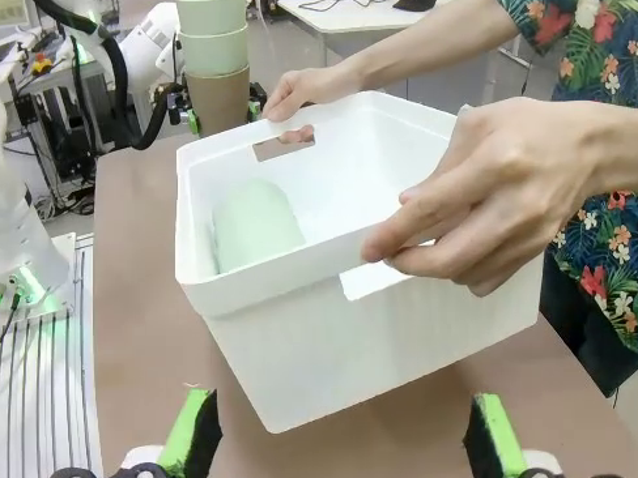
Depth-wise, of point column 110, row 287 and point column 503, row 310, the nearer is point column 503, row 310.
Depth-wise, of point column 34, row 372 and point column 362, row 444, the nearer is point column 362, row 444.
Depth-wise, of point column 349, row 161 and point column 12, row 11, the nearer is point column 349, row 161.
